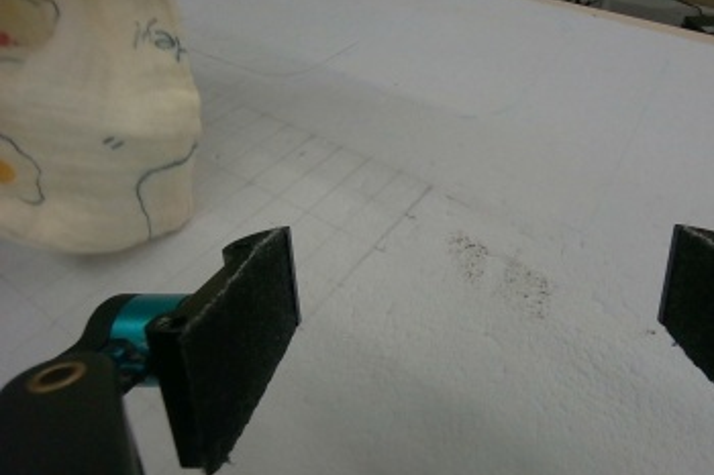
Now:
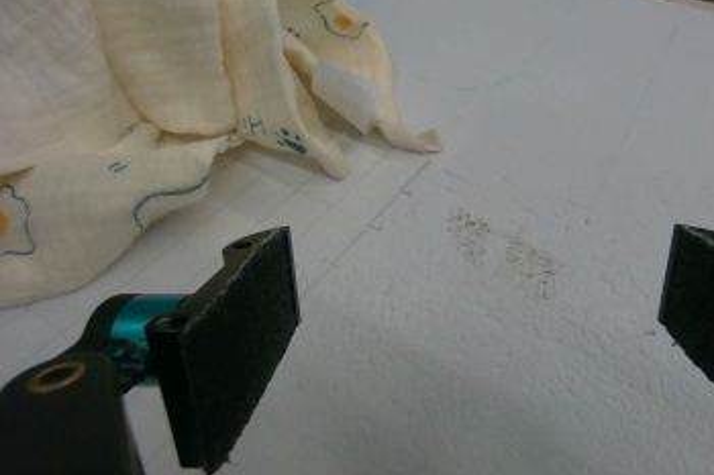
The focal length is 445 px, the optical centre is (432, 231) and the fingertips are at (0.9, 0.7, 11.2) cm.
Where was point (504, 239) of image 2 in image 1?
[502, 261]
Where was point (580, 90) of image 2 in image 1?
[576, 118]
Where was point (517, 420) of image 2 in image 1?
[511, 434]
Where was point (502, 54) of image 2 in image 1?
[502, 83]
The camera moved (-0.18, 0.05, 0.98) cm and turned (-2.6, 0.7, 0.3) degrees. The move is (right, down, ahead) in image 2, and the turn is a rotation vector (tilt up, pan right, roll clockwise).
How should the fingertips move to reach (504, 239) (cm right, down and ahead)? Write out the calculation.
In image 1: (502, 261)
Lens distortion: small
Corrected for the turn = (502, 261) rotated by (2.6, -0.7, -0.3) degrees = (496, 240)
Parallax in x = 496 - 504 = -8 px, too small to triangulate
Estimated depth ~ 18.0 cm
Right of the camera = (x - centre x) * depth / focal length = (504 - 432) * 18.0 / 445 = 2.9 cm
Down from the camera = (y - centre y) * depth / focal length = (239 - 231) * 18.0 / 445 = 0.3 cm
Offset = (right, down, depth) - fingertips = (2.9, 0.3, 18.0) - (0.9, 0.7, 11.2) = (2.0, -0.4, 6.8) cm
Would closing now pinch that exact spot? no
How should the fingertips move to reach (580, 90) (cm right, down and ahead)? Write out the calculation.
In image 1: (576, 118)
Lens distortion: small
Corrected for the turn = (576, 118) rotated by (2.6, -0.7, -0.3) degrees = (571, 96)
Parallax in x = 571 - 580 = -9 px, too small to triangulate
Estimated depth ~ 25.3 cm
Right of the camera = (x - centre x) * depth / focal length = (580 - 432) * 25.3 / 445 = 8.4 cm
Down from the camera = (y - centre y) * depth / focal length = (90 - 231) * 25.3 / 445 = -8.0 cm
Offset = (right, down, depth) - fingertips = (8.4, -8.0, 25.3) - (0.9, 0.7, 11.2) = (7.5, -8.7, 14.1) cm
Would closing now pinch that exact spot? no
